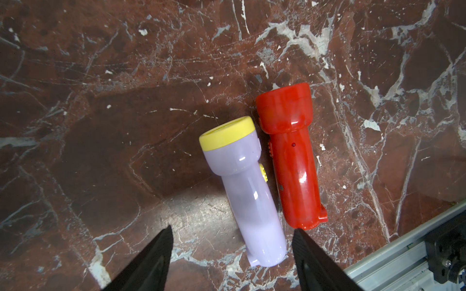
With respect to the fingers, the red flashlight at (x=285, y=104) is located on the right.
From the hand camera's perspective, the red flashlight is offset from the gripper centerline by 5.8cm up.
The gripper's remaining advance to be level with the red flashlight is 6.1cm.
